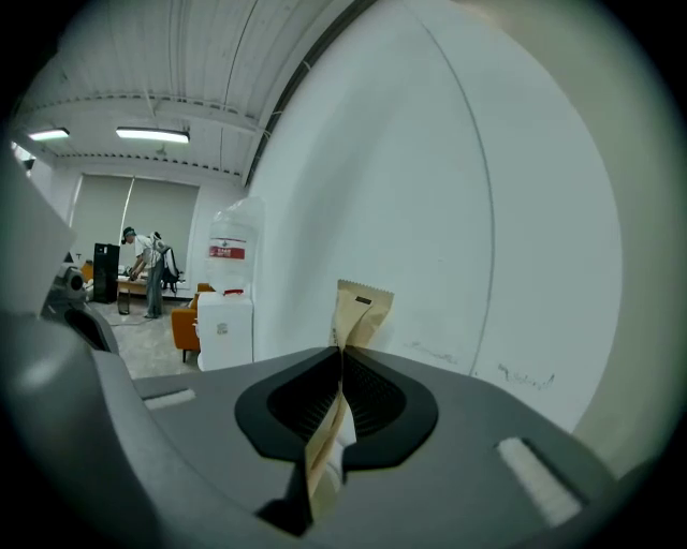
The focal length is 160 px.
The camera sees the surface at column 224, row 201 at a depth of 283 cm.
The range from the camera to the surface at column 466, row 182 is 10 cm.
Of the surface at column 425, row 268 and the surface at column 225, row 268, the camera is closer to the surface at column 425, row 268.
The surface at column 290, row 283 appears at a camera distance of 36 cm.
